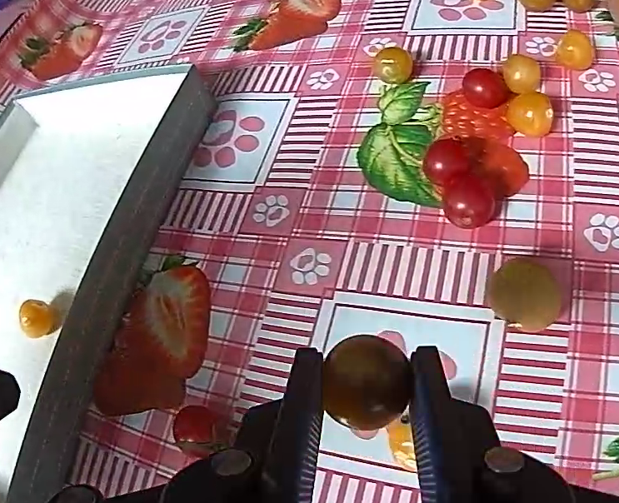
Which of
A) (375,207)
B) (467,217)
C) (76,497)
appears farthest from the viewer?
(375,207)

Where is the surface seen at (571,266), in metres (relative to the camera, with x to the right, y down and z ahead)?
(0.105, 0.007, 0.187)

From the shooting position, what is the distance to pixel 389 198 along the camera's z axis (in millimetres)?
234

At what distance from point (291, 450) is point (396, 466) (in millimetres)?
112

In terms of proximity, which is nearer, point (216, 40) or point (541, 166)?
point (541, 166)

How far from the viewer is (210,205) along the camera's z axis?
0.893 ft

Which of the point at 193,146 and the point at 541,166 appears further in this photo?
the point at 193,146

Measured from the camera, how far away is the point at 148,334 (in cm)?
24.4

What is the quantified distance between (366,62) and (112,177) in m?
0.175

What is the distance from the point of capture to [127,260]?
255 millimetres

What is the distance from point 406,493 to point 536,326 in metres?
0.076

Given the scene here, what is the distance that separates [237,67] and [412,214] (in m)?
0.177

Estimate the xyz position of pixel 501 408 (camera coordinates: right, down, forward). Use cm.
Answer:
(6.9, 5.8, 17.1)

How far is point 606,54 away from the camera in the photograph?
233mm

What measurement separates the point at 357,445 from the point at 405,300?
0.204 feet

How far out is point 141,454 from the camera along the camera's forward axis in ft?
0.695

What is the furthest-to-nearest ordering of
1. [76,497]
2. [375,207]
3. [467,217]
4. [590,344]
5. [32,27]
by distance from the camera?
[32,27]
[375,207]
[467,217]
[590,344]
[76,497]

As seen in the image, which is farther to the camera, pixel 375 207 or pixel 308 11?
pixel 308 11

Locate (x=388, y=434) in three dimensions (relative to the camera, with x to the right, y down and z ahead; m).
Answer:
(0.028, 0.068, 0.181)

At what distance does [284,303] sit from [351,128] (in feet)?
0.334

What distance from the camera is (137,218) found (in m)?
0.259

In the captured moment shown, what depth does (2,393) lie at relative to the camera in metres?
0.172

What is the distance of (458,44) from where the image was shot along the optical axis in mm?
273
